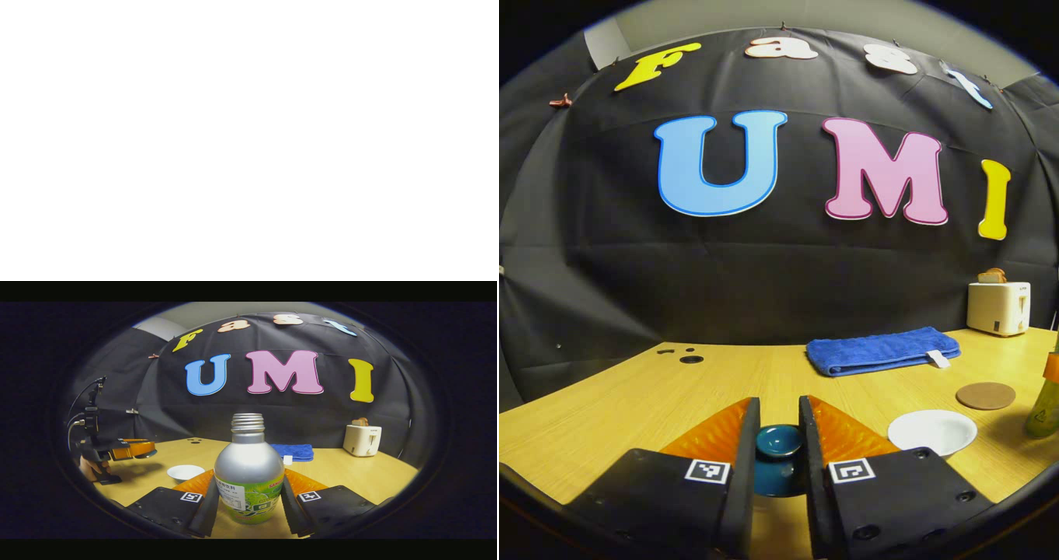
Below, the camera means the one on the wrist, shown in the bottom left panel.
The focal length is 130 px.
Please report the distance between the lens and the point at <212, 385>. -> 593 millimeters
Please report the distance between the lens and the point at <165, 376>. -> 656 millimeters
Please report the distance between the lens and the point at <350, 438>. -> 404 millimeters
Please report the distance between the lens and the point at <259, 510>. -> 97 millimeters
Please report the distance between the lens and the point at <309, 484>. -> 93 millimeters
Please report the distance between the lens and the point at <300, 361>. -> 456 millimeters
